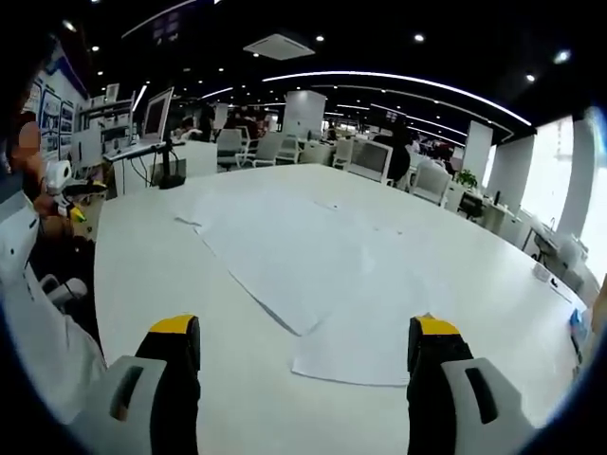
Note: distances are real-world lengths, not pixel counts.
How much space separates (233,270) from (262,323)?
10.3cm

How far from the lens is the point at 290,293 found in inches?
10.21

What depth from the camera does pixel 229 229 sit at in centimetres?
38.2

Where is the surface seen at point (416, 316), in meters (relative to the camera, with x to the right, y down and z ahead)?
(0.164, 0.125, 0.237)

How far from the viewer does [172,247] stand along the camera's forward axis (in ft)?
0.990

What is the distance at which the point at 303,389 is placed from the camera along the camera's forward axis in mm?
146

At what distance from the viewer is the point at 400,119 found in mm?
2420

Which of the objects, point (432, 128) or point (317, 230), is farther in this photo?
point (432, 128)

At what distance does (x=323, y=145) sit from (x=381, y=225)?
3.383m

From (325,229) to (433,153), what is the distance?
5861 mm

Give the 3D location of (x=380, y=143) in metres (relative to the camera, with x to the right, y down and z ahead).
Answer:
(0.767, -0.865, 1.757)

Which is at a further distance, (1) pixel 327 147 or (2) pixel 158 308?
(1) pixel 327 147

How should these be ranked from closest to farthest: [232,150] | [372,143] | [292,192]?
[292,192] < [372,143] < [232,150]

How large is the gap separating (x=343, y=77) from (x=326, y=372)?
20.313 feet

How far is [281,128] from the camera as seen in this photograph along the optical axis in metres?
5.275

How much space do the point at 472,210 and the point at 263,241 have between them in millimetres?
3686

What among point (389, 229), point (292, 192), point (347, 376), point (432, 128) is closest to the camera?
point (347, 376)

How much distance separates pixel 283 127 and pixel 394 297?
586.7 cm

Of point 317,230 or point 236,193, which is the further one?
point 236,193

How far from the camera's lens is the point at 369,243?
1.340 feet

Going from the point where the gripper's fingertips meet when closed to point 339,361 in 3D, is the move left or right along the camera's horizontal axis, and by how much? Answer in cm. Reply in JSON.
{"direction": "right", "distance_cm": 2.6}

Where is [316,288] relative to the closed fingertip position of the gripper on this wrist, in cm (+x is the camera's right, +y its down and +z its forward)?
(0.6, 2.8, 14.7)

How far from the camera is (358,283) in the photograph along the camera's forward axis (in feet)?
0.957

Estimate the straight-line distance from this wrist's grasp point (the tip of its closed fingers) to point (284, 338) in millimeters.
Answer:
100

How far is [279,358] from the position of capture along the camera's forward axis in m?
0.174

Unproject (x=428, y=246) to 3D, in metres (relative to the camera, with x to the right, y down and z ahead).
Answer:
(0.310, 0.042, 0.429)

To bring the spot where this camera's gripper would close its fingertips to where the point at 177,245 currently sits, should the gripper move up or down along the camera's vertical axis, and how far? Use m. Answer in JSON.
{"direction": "up", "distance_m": 0.028}
